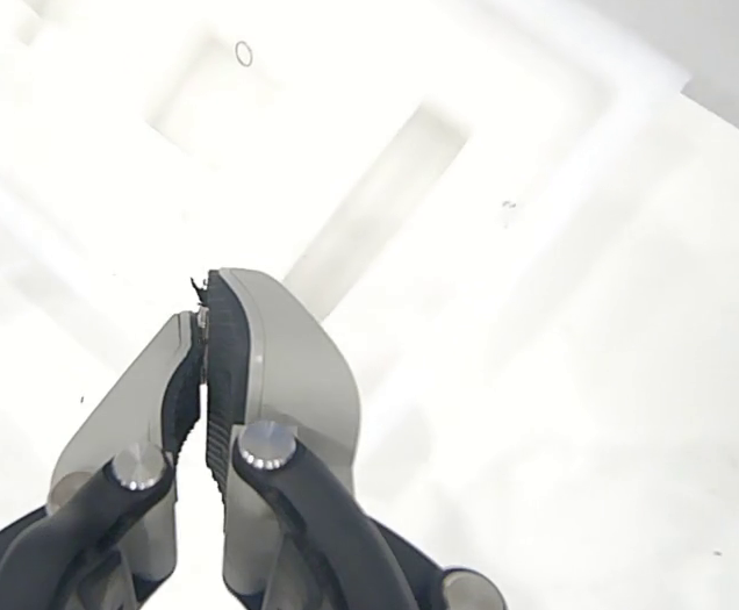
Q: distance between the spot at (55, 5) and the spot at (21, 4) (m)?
About 0.015 m.
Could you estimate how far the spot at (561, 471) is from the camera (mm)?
About 265 mm.
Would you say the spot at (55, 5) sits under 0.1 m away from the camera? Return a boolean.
False
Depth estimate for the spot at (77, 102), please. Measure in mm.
About 219 mm.
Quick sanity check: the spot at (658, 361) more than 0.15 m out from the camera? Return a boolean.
True
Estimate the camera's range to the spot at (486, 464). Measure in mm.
About 264 mm.
